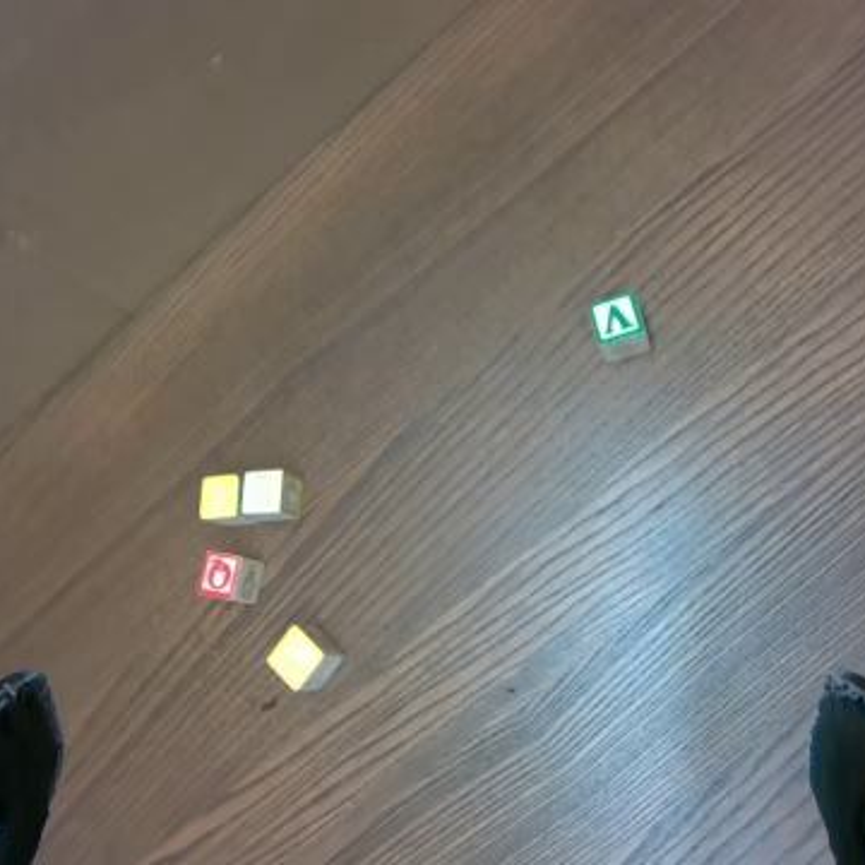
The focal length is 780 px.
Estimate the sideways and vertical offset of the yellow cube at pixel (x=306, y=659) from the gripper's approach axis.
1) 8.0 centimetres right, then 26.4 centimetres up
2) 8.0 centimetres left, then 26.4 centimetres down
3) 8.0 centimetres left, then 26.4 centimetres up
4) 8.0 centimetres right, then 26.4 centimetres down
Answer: 2
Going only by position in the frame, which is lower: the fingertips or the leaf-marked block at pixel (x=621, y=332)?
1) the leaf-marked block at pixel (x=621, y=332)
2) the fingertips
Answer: 2
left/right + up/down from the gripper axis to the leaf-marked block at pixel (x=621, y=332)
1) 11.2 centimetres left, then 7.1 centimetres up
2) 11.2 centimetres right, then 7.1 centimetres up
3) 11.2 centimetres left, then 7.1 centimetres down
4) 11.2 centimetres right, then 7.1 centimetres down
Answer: 4
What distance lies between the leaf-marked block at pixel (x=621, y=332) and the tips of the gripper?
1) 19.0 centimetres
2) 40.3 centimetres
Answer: 2
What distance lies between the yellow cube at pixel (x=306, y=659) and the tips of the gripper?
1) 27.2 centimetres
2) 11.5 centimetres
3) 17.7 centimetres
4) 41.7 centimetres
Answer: 4
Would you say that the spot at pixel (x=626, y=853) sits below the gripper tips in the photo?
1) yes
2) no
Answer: 1
